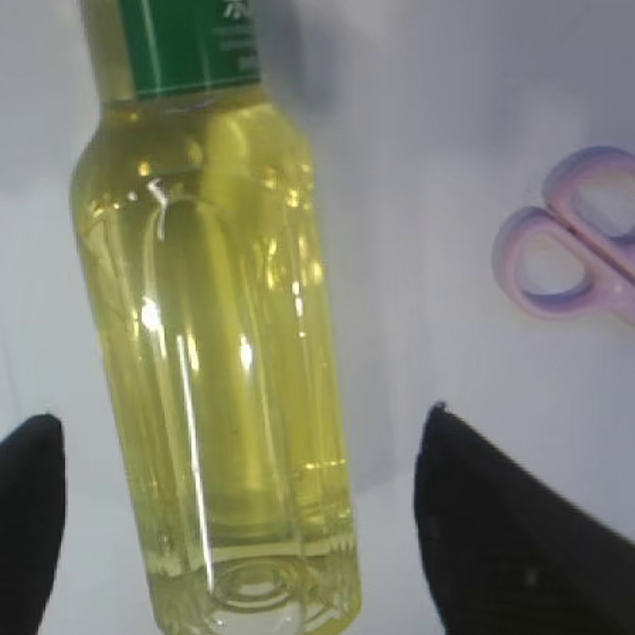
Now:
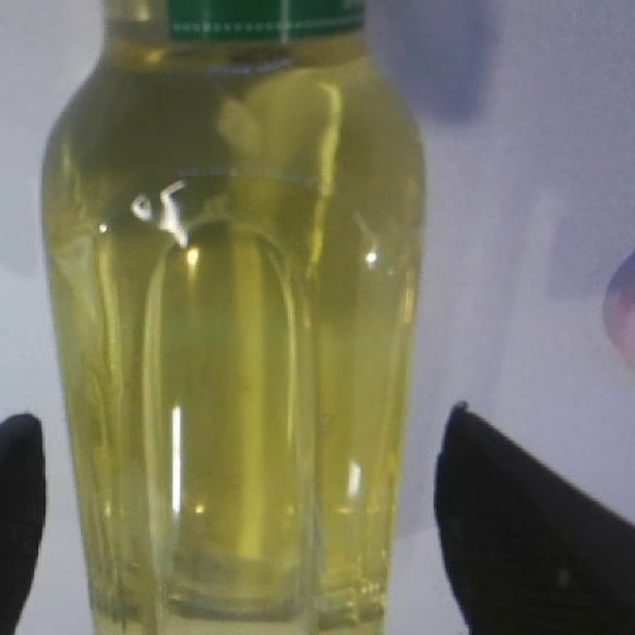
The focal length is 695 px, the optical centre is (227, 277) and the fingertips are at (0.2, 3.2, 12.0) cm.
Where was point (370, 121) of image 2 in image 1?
[271, 133]
